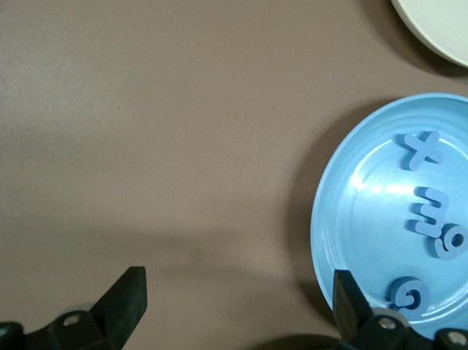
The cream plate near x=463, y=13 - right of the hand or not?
Yep

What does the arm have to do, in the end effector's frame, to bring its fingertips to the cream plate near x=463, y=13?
Right by 7.0 in, up by 7.0 in and forward by 4.4 in

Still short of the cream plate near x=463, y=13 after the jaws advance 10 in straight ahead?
Nope

